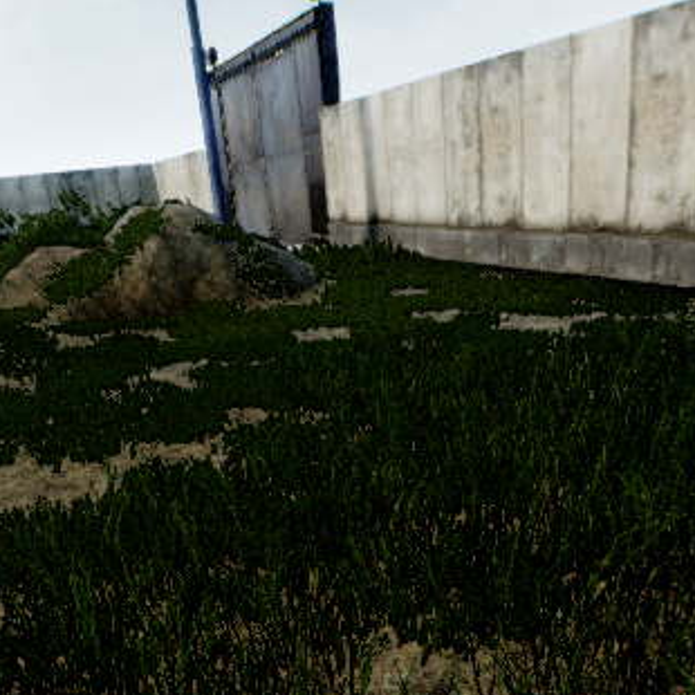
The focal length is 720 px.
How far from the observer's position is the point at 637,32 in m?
10.9

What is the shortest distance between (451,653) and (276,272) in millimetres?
11074

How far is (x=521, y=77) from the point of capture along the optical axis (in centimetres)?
1317

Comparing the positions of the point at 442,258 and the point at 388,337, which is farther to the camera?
the point at 442,258

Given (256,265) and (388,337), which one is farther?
(256,265)

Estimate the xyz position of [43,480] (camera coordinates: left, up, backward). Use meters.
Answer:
(2.55, -1.12, -5.82)

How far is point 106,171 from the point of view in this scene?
40.0 m

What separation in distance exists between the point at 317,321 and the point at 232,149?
19318 mm

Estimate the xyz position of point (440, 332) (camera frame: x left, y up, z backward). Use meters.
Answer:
(-1.19, 0.15, -9.42)

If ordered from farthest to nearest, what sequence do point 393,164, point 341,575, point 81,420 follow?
point 393,164, point 81,420, point 341,575

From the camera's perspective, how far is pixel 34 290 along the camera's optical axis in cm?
1265

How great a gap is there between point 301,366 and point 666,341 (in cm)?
389

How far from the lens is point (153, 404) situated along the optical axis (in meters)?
7.36

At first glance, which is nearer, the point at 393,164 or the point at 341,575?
the point at 341,575

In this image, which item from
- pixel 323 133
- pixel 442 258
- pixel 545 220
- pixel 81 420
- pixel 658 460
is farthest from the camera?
pixel 323 133

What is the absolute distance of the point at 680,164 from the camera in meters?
10.5

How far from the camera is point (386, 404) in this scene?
652cm

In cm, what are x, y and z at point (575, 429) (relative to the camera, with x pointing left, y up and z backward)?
(-175, -65, -556)

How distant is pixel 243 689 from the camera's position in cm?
289

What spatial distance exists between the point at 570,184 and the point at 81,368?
27.7ft

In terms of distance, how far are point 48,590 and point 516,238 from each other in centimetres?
1181

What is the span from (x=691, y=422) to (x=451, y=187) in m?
10.9

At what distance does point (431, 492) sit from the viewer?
473 cm
